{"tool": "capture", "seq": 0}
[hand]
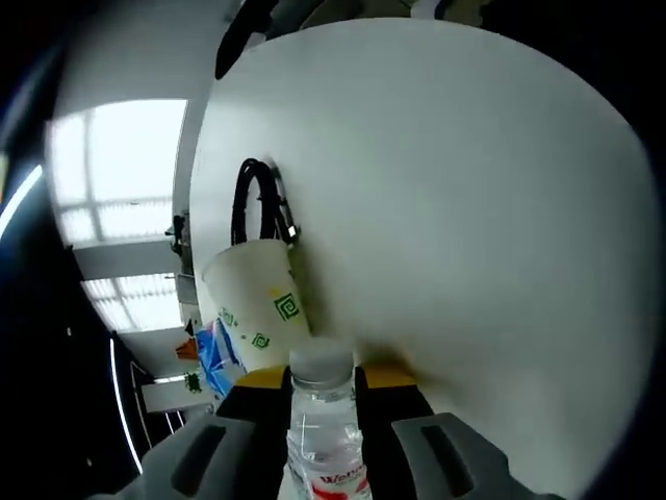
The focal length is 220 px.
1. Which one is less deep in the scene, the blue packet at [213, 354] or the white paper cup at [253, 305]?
The white paper cup.
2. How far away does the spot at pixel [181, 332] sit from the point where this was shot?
About 142.2 inches.
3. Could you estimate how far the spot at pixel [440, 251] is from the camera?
About 3.6 inches.
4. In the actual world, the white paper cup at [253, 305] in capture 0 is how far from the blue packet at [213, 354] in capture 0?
About 10.8 inches.
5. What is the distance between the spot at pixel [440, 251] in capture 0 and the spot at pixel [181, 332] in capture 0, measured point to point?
About 193.8 inches.
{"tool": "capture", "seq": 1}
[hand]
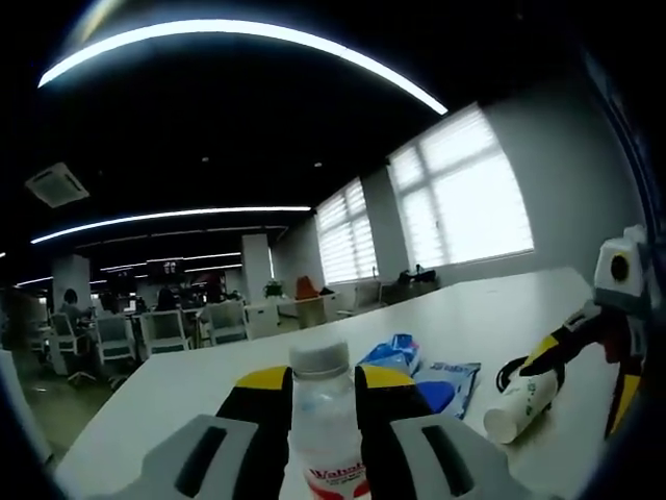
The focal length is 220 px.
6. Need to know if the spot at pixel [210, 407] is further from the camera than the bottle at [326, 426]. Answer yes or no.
Yes.
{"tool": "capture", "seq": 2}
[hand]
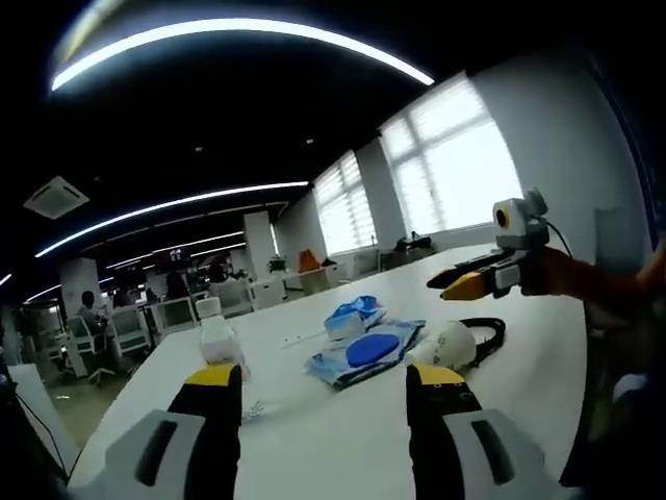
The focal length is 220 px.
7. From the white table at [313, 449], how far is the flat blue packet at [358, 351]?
About 8.6 inches.
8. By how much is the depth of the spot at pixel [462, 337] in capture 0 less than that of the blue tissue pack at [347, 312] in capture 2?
16.3 inches.
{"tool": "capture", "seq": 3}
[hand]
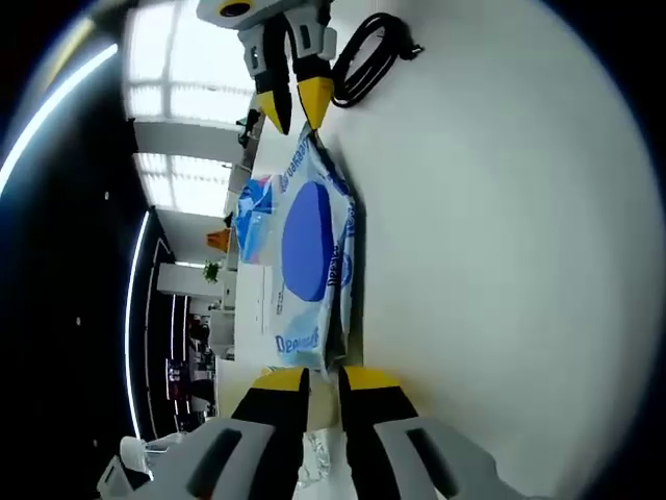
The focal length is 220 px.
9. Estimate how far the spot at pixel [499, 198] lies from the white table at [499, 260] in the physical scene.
About 1.0 inches.
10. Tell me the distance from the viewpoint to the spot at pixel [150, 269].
About 153.0 inches.
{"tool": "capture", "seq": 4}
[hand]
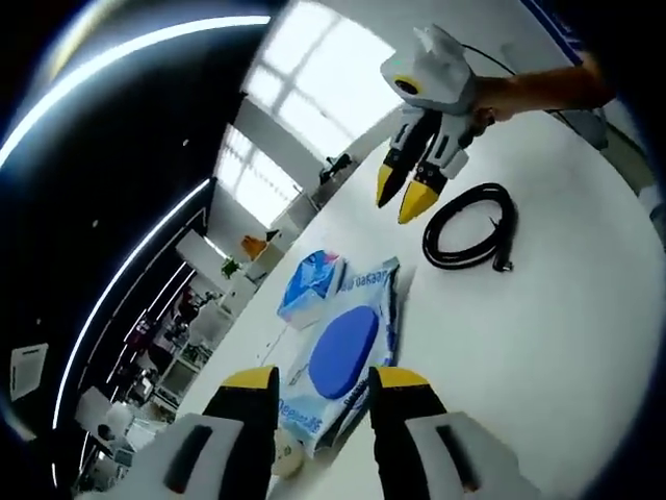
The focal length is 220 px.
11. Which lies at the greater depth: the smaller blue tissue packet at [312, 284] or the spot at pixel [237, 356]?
The spot at pixel [237, 356].
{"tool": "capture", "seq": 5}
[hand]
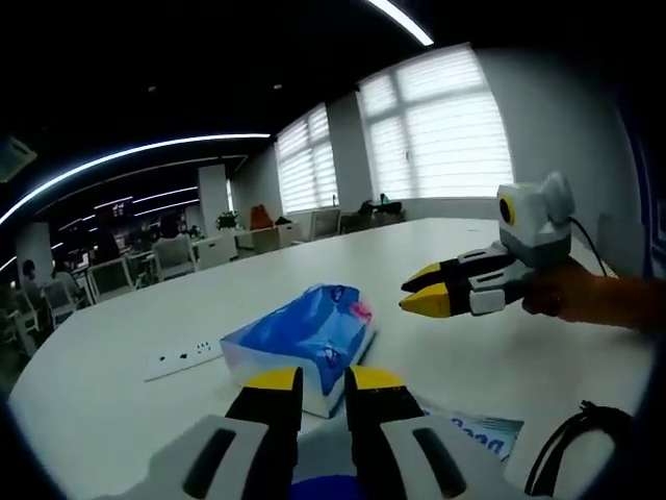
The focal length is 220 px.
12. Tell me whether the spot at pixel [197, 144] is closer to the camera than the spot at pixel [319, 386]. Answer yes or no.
No.
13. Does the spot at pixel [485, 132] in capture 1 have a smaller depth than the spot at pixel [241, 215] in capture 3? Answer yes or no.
No.
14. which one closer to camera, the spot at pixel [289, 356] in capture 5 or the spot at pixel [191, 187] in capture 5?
The spot at pixel [289, 356] in capture 5.
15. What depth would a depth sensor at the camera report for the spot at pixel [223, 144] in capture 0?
About 16.7 inches.
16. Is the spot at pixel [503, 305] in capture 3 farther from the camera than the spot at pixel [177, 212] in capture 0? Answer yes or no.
No.
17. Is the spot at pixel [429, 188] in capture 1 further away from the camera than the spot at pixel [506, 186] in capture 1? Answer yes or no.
Yes.
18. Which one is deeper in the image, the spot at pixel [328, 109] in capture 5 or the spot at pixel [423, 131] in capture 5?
The spot at pixel [328, 109] in capture 5.
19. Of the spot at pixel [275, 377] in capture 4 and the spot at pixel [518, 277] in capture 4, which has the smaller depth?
The spot at pixel [275, 377] in capture 4.
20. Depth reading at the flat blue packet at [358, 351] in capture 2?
About 14.9 inches.
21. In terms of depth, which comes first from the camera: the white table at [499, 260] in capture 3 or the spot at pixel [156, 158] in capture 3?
The white table at [499, 260] in capture 3.
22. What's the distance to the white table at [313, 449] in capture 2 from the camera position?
About 6.9 inches.
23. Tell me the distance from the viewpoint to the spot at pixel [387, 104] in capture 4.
About 72.5 inches.
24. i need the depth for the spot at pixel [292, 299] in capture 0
About 5.7 inches.
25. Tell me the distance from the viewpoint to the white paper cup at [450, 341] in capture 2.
About 9.5 inches.
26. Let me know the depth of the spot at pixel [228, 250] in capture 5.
About 120.4 inches.
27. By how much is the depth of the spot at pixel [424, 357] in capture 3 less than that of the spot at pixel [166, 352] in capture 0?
140.0 inches.
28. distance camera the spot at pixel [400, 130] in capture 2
About 101.8 inches.
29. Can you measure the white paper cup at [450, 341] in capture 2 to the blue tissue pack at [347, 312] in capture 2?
About 11.0 inches.
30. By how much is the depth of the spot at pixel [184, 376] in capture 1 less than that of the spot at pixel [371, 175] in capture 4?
19.5 inches.
